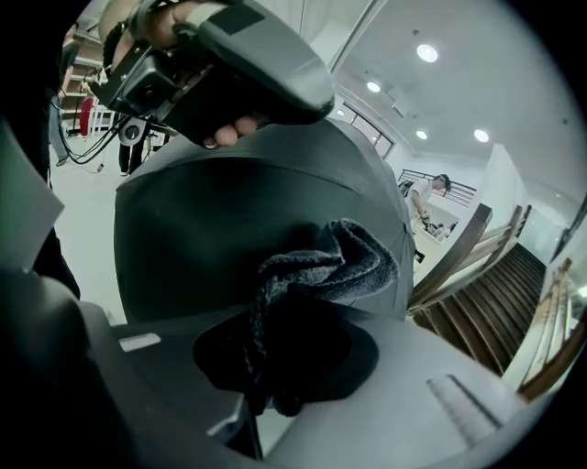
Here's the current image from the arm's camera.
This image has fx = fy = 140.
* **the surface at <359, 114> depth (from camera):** 509.6 cm
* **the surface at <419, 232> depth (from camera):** 135.9 cm
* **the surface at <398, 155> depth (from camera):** 562.9 cm
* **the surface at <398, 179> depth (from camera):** 615.6 cm
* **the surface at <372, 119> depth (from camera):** 496.5 cm
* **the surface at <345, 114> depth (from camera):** 516.2 cm
